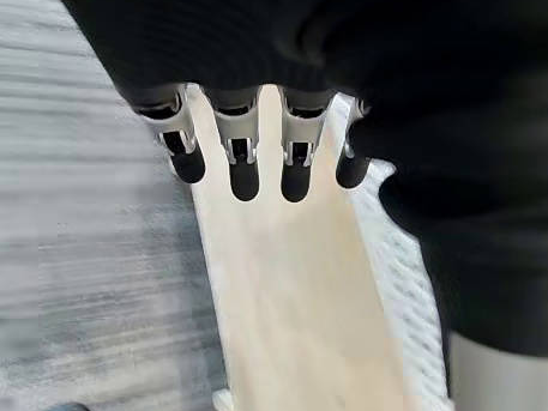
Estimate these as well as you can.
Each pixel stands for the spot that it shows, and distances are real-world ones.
distance the spot at pixel (212, 320) to the spot at pixel (239, 170):
444 millimetres
direct distance the spot at pixel (384, 197)–the spot at pixel (260, 308):
345 millimetres
camera depth of the spot at pixel (384, 197):
69 millimetres
distance camera to the spot at pixel (157, 90):
103 millimetres
depth at the spot at pixel (260, 308):
393 millimetres
